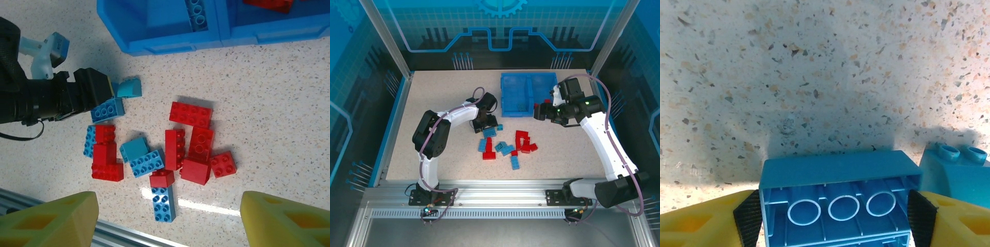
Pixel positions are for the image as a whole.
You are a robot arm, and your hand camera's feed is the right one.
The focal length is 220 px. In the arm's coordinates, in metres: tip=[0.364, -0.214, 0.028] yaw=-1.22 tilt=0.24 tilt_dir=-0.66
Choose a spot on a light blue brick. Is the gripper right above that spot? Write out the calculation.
Light blue brick: pixel (837, 211)
Going straight down, the gripper lands at: (834, 201)
Gap right in the picture: about 0.000 m
Gap up in the picture: about 0.000 m
Picture right, in the arm's axes = (cos(yaw), sin(yaw)) = (cos(-1.22), sin(-1.22)) = (0.344, -0.939)
Picture up, in the arm's axes = (-sin(yaw), cos(yaw)) = (0.939, 0.344)
Move = gap right * picture right + gap up * picture up = 0.000 * (0.344, -0.939) + 0.000 * (0.939, 0.344) = (0.000, 0.000) m
Goal = tip + move = (0.364, -0.214) + (0.000, 0.000) = (0.364, -0.214) m
Distance to move = sqrt(0.000^2 + 0.000^2) = 0.000 m
Lined up (within 0.02 m)? 0.000 < 0.02, so yes
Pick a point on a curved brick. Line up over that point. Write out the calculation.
Curved brick: pixel (965, 174)
Going straight down, the gripper lands at: (834, 201)
Gap right in the picture: about 0.059 m
Gap up in the picture: about 0.008 m
Picture right, in the arm's axes = (cos(yaw), sin(yaw)) = (cos(-1.22), sin(-1.22)) = (0.344, -0.939)
Picture up, in the arm's axes = (-sin(yaw), cos(yaw)) = (0.939, 0.344)
Move = gap right * picture right + gap up * picture up = 0.059 * (0.344, -0.939) + 0.008 * (0.939, 0.344) = (0.028, -0.053) m
Goal = tip + move = (0.364, -0.214) + (0.028, -0.053) = (0.392, -0.267) m
Distance to move = sqrt(0.028^2 + (-0.053)^2) = 0.060 m
Lined up to begin with (within 0.02 m)? 0.060 >= 0.02, so no
